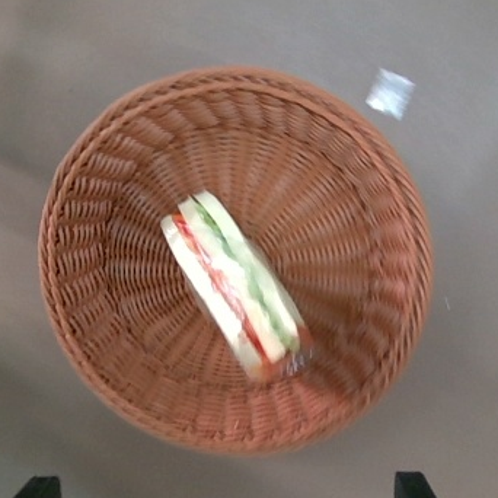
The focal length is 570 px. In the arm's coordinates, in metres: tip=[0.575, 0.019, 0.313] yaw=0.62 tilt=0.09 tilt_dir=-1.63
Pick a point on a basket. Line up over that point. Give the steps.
Basket: at (102, 195)
Spot straight below the gripper: (266, 269)
Error right in the picture ≈ -0.131 m
Error up in the picture ≈ 0.047 m
Picture right, in the arm's axes = (cos(yaw), sin(yaw)) = (cos(0.62), sin(0.62)) = (0.814, 0.581)
Picture up, in the arm's axes = (-sin(yaw), cos(yaw)) = (-0.581, 0.814)
Move = error right × picture right + error up × picture up = -0.131 × (0.814, 0.581) + 0.047 × (-0.581, 0.814) = (-0.134, -0.038) m
New position = tip + move = (0.575, 0.019) + (-0.134, -0.038) = (0.441, -0.019) m
Length of the move = √((-0.134)² + (-0.038)²) = 0.139 m
Lined up before the move (within 0.02 m)? 0.139 ≥ 0.02, so no
